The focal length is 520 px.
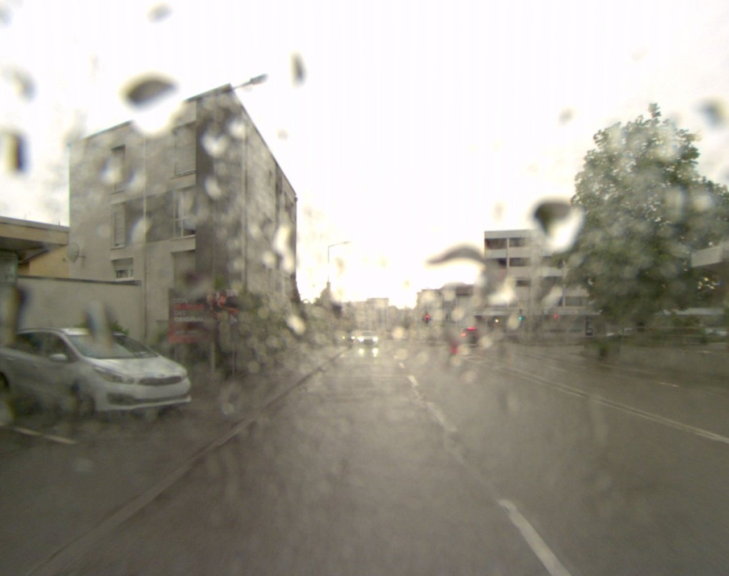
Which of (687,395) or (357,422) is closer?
(357,422)

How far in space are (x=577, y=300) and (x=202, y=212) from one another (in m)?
58.9

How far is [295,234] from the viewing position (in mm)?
39395

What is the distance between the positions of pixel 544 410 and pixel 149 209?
70.8 feet

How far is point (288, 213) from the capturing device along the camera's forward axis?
120 feet

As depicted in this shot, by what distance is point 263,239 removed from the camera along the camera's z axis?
28344 millimetres

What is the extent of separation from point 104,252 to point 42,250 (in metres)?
16.1

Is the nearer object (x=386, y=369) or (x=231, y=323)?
(x=231, y=323)

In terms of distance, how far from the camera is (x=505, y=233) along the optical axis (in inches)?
2869

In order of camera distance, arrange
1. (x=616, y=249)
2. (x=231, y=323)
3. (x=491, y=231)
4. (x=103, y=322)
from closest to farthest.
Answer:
(x=231, y=323) < (x=103, y=322) < (x=616, y=249) < (x=491, y=231)

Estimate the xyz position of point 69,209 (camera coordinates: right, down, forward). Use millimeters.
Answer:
(-16403, -4269, 29444)

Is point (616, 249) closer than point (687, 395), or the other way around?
point (687, 395)

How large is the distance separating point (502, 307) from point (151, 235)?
55967 millimetres

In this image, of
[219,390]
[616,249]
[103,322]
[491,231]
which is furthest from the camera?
[491,231]

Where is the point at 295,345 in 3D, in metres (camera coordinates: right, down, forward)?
(-3.41, 2.92, 25.52)

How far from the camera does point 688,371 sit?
1842 cm

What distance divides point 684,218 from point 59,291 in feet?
99.1

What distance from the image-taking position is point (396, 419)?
29.5 feet

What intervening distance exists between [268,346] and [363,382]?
5.97 meters

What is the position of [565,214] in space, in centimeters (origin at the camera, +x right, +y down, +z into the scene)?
(1280, -456, 3322)

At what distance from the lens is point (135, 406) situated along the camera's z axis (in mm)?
7878

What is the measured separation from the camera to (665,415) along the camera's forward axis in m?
9.02

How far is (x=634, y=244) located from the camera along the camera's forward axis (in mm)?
28354
